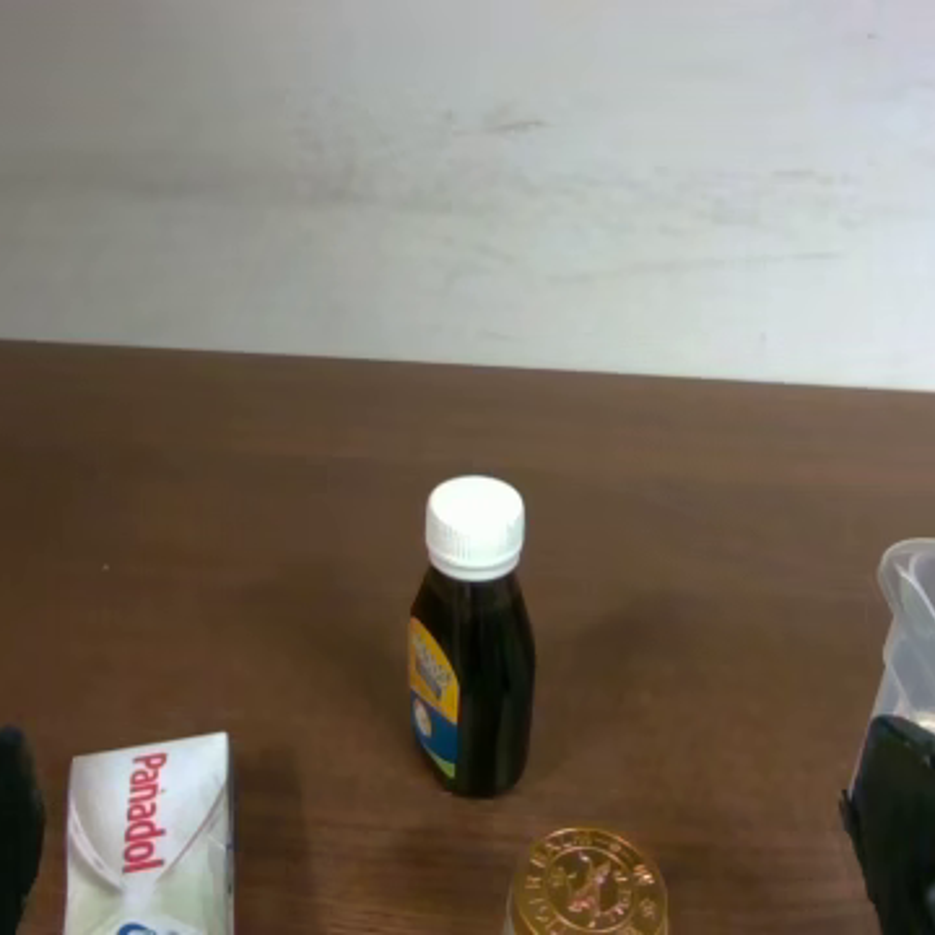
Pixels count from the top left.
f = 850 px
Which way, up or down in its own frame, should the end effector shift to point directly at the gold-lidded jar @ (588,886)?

down

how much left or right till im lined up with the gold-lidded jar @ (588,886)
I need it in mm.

35 mm right

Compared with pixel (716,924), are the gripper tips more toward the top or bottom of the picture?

top

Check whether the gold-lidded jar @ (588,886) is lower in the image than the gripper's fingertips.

yep

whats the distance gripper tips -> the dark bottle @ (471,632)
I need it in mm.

~167 mm

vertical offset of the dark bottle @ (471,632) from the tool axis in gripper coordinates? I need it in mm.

88 mm down

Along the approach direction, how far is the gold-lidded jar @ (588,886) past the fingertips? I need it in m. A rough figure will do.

~0.07 m

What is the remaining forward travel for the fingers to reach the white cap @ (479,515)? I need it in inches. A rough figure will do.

~6 in

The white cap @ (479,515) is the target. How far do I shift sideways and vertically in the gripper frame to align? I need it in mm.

8 mm right, then 52 mm down

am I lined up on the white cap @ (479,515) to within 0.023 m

nope

